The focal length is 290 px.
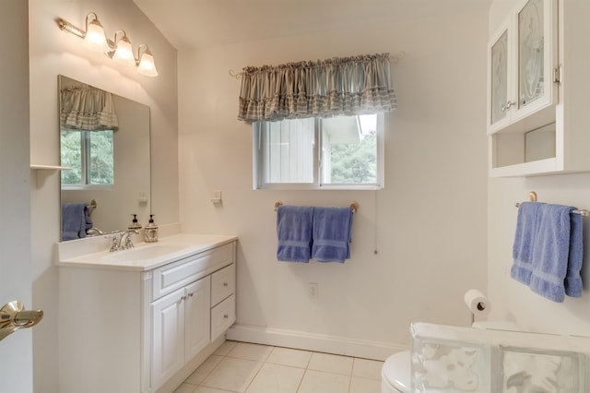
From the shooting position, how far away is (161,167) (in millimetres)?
2414

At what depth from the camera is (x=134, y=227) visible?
2.15m

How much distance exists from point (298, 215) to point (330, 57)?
1238 millimetres

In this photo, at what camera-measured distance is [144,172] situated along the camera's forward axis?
7.36 feet

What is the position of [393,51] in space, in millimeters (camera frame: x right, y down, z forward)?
(714, -1056, 2109)

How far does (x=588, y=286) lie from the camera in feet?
3.63

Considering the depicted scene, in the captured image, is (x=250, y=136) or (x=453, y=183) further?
(x=250, y=136)

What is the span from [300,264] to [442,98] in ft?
5.27

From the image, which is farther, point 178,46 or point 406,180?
point 178,46

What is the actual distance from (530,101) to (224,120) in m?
2.04

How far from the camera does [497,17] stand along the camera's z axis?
5.99 feet

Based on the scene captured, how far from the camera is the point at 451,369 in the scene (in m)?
0.74

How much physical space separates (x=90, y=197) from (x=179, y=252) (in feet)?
2.19

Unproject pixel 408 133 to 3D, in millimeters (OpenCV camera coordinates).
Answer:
(824, -457, 2098)

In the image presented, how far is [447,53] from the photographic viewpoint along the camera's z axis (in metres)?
2.02

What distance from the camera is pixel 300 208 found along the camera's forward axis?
221cm

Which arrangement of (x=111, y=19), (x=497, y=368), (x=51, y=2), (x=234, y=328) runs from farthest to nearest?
(x=234, y=328)
(x=111, y=19)
(x=51, y=2)
(x=497, y=368)

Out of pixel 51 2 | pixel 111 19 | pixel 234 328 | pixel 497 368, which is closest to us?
pixel 497 368

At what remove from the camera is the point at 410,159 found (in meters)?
2.10

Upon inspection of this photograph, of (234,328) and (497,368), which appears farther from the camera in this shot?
(234,328)

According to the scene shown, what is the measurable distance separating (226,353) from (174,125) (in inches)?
76.8

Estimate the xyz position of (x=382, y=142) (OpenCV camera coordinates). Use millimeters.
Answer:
(656, -406, 2182)

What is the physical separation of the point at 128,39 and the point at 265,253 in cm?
187
